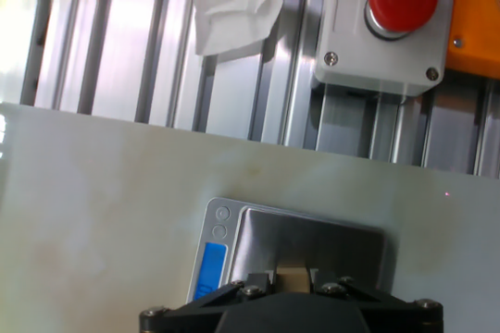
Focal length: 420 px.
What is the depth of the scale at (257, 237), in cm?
28.2
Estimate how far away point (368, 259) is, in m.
0.280
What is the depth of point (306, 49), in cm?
29.8
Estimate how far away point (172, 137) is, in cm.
29.0
